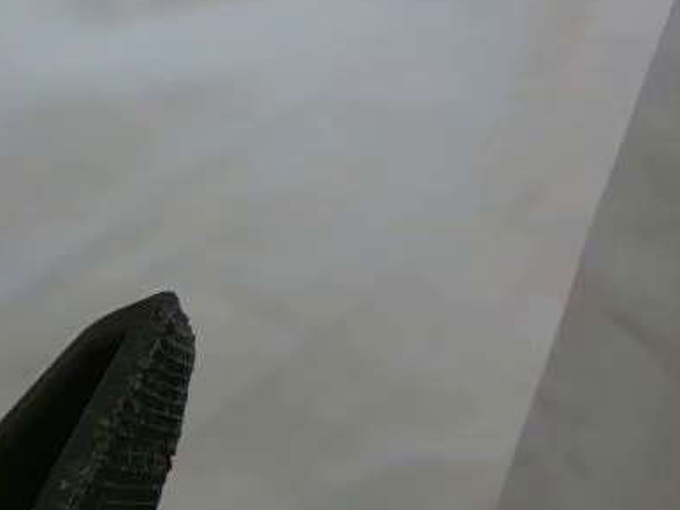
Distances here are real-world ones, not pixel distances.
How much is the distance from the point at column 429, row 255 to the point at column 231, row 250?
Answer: roughly 40 millimetres
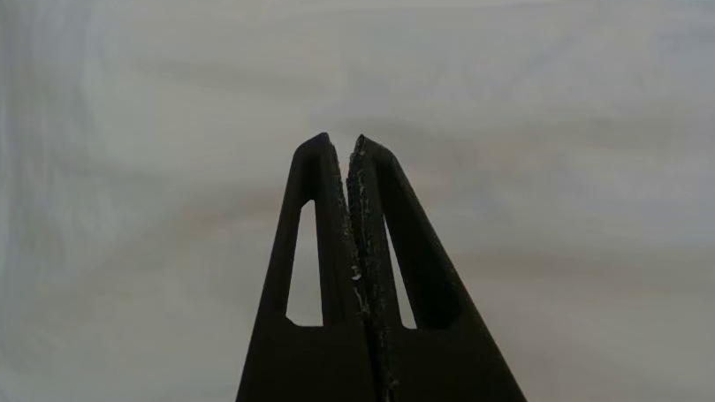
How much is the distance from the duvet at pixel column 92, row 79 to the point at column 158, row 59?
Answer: roughly 35 millimetres
